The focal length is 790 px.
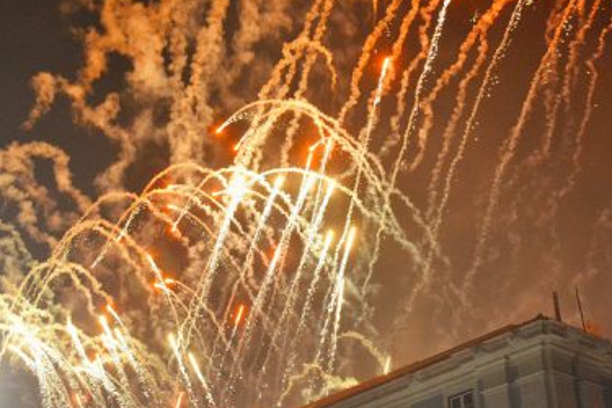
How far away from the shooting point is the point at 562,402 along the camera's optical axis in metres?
25.3

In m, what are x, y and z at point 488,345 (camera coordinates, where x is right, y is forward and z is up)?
(6.28, 27.15, -4.82)

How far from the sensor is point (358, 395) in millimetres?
32009

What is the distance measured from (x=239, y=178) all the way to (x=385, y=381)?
10.9 metres

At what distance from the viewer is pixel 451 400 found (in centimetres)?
2854

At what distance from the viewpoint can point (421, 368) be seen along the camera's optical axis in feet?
96.5

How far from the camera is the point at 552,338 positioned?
85.6 feet

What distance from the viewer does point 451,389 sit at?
94.0 ft

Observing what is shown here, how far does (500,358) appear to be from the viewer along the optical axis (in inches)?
1067

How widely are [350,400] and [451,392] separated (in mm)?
5237

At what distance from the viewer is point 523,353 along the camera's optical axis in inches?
1043

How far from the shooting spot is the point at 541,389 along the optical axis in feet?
83.6

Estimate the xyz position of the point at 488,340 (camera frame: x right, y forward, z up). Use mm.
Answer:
(6329, 27353, -4685)

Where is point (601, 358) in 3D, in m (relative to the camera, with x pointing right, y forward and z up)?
(10.28, 27.35, -5.35)
